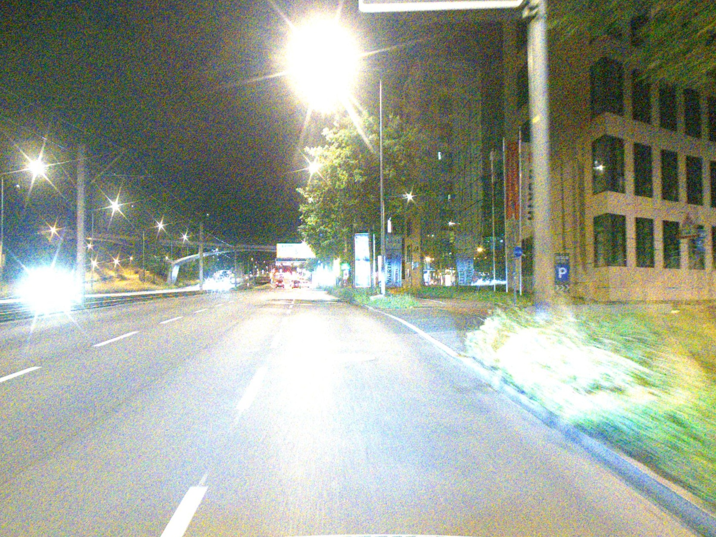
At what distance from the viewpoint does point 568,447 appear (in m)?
6.35

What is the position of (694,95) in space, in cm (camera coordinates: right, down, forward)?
(1830, -899, 3990)

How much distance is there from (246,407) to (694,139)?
37292 millimetres

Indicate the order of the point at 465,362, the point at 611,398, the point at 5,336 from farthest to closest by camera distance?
the point at 5,336 → the point at 465,362 → the point at 611,398

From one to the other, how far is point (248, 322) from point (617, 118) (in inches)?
858

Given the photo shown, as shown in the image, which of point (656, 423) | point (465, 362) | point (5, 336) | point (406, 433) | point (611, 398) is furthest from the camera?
point (5, 336)

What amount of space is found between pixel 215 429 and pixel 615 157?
3700cm

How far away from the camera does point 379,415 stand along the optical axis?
7575 millimetres

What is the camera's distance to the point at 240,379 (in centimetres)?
985

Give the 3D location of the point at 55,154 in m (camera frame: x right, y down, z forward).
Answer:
(-14.61, -5.23, 35.17)

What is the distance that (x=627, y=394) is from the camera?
20.1ft

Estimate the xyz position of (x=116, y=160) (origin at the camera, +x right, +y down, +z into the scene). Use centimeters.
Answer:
(-1163, -495, 3517)

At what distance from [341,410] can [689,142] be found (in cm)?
3635

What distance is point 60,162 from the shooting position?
115 feet

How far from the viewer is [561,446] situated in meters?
6.48

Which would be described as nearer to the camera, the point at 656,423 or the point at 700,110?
the point at 656,423

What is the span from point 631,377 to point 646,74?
2686 mm

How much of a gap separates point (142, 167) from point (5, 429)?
30.1 meters

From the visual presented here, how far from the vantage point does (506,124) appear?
5008 cm

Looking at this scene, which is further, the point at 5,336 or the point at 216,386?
the point at 5,336

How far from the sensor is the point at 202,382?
952 cm

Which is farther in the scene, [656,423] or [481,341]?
[481,341]

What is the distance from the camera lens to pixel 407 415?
24.9ft
